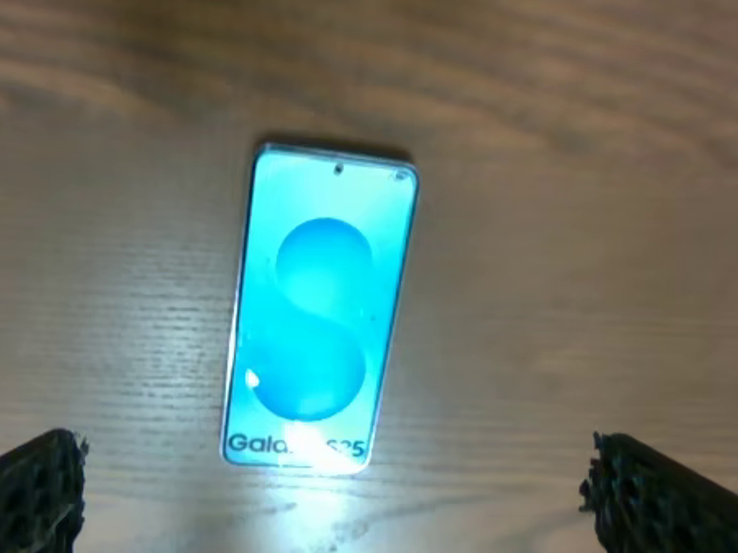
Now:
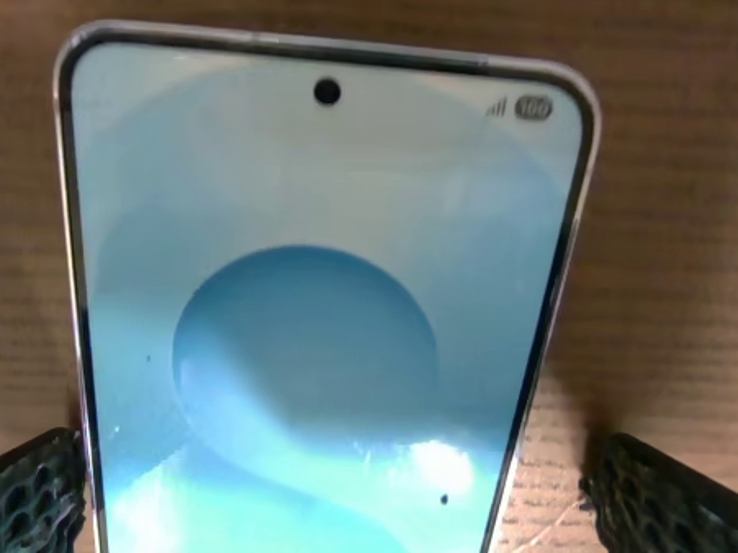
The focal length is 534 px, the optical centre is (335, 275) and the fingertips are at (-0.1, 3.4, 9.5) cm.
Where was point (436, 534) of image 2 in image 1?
[368, 333]
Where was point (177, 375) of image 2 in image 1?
[277, 266]
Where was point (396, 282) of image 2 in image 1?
[358, 230]
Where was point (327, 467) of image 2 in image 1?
[327, 304]
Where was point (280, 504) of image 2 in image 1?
[309, 321]
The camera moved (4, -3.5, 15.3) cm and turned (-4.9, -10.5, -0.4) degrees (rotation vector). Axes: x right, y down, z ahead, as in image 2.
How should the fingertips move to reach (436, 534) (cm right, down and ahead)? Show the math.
Same point in image 1: (368, 333)
Lens distortion: small
Corrected for the turn = (368, 333) rotated by (4.9, 10.5, 0.4) degrees = (468, 289)
Shift in y = 289 - 534 = -245 px
Pixels from centre = 289 - 275 = 14 px
Depth = (focal length * move down - pixels from centre * move ahead) / shift = (534 * (-3.5) - 14 * 15.3) / (-245) = (-1869 - 214.2) / (-245) = -2083.2 / (-245) = 8.5 cm
Right of the camera = (x - centre x) * depth / focal length = (436 - 335) * 8.5 / 534 = 1.6 cm
Down from the camera = (y - centre y) * depth / focal length = (534 - 275) * 8.5 / 534 = 4.1 cm
From the fingertips = (right, down, depth) - fingertips = (1.6, 4.1, 8.5) - (-0.1, 3.4, 9.5) = (1.7, 0.7, -1.0) cm
Between the fingers? yes
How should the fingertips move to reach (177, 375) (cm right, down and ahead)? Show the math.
Same point in image 1: (277, 266)
Lens distortion: small
Corrected for the turn = (277, 266) rotated by (4.9, 10.5, 0.4) degrees = (375, 220)
Shift in x = 375 - 177 = 198 px
Pixels from centre = 375 - 335 = 40 px
Depth = (focal length * move right - pixels from centre * move ahead) / shift = (534 * 4 - 40 * 15.3) / 198 = (2136 - 612) / 198 = 1524 / 198 = 7.7 cm
Right of the camera = (x - centre x) * depth / focal length = (177 - 335) * 7.7 / 534 = -2.3 cm
Down from the camera = (y - centre y) * depth / focal length = (375 - 275) * 7.7 / 534 = 1.4 cm
From the fingertips = (right, down, depth) - fingertips = (-2.3, 1.4, 7.7) - (-0.1, 3.4, 9.5) = (-2.2, -2.0, -1.8) cm
Between the fingers? no
